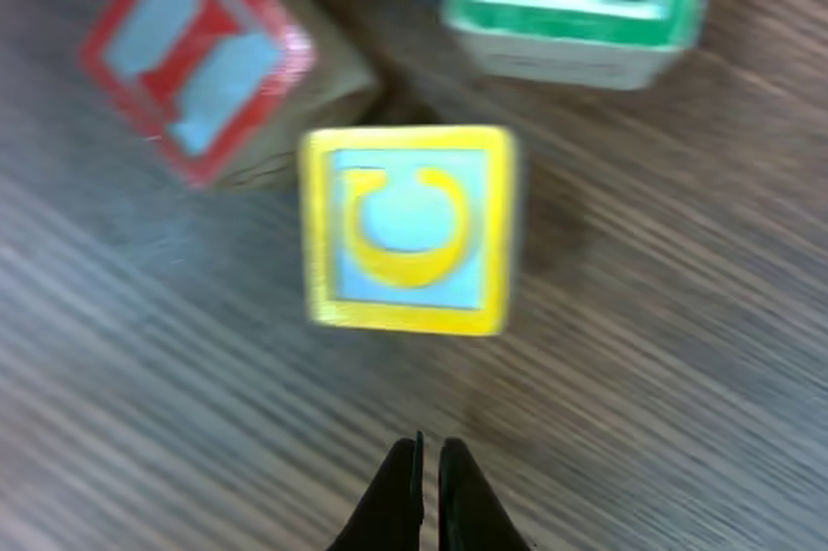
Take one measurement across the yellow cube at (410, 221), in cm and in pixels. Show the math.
True span ≈ 3.0 cm
Edges: (410, 128), (410, 331)
Span in pixels = 331 − 128 = 203 px
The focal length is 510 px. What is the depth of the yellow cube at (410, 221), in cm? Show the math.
Distance = focal length × true span / span in pixels = 510 × 3.0 / 203 = 7.5 cm
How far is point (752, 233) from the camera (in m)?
0.088
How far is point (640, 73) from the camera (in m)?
0.073
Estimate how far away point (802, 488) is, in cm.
9.5
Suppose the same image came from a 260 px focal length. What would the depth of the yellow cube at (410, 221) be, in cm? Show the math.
Distance = focal length × true span / span in pixels = 260 × 3.0 / 203 = 3.8 cm
